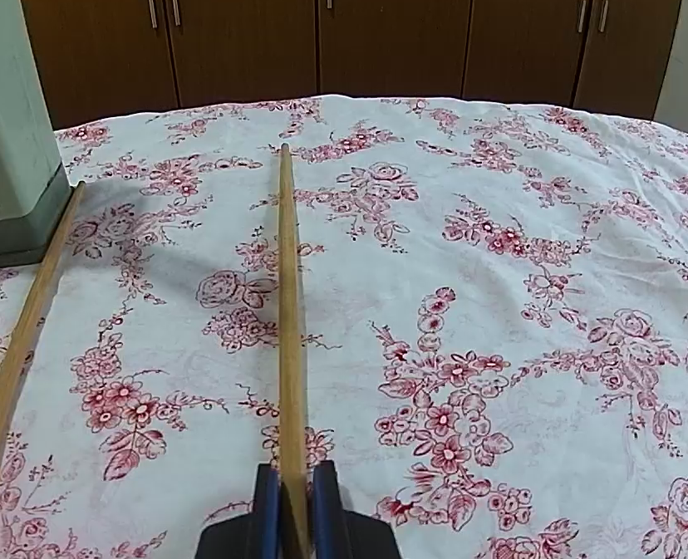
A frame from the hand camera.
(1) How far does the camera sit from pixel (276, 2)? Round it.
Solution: Around 116 centimeters
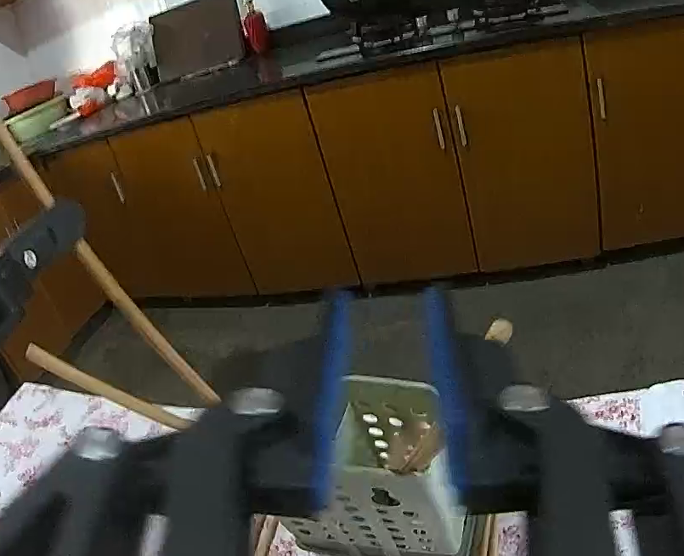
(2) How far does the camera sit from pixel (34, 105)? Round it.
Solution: Around 201 centimeters
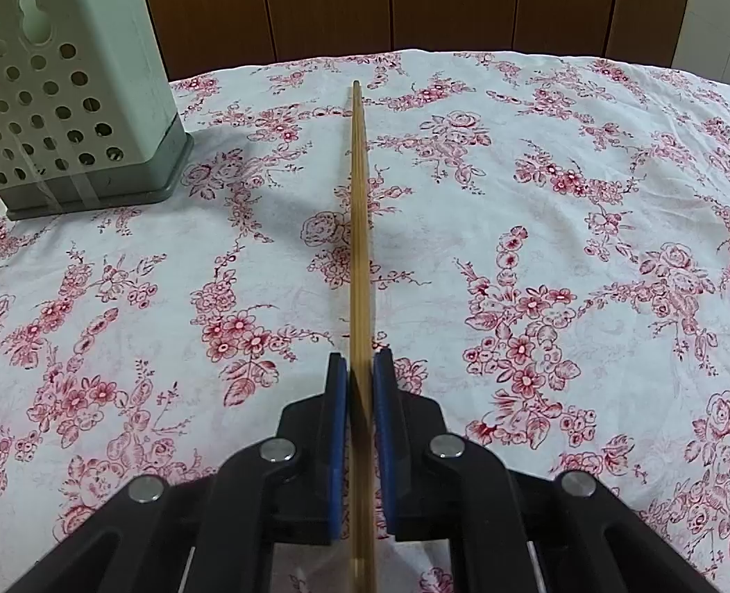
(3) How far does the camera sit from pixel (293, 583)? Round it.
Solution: Around 10 centimeters
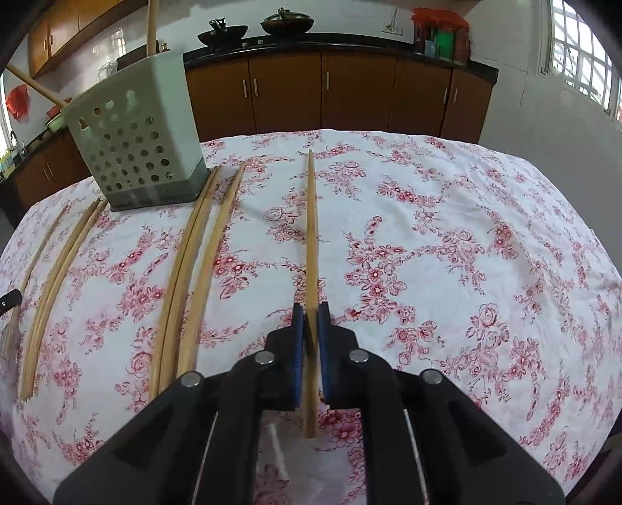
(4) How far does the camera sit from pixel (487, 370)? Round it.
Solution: Around 10 centimeters
